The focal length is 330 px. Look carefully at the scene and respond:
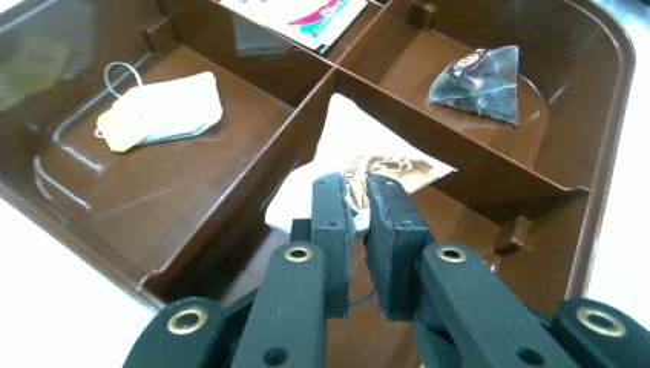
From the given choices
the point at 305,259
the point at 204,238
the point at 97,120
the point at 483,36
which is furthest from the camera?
the point at 483,36

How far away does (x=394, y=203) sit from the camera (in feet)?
0.28

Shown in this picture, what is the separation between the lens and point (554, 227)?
14.7 cm

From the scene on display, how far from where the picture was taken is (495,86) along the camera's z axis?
0.20 m

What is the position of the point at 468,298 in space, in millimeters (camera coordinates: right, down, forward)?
(25, 20, 58)

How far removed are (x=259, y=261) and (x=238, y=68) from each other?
4.69 inches

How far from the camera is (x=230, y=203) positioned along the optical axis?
0.434 feet

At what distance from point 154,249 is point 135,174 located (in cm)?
4.4

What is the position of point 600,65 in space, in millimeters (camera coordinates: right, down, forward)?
(156, -68, 187)

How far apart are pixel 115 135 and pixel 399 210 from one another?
16.8 cm

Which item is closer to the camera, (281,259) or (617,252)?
(281,259)

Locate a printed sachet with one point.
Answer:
(302, 16)

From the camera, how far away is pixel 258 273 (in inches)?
6.42

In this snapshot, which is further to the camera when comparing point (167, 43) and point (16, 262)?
point (167, 43)

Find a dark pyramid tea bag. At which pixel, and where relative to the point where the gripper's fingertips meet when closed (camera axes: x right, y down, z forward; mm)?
(480,74), offset (85, -74, 88)

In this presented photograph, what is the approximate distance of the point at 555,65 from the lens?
0.22 m

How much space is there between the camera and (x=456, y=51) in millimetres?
242

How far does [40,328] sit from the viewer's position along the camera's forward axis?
147mm

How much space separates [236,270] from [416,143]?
111mm

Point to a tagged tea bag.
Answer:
(163, 115)
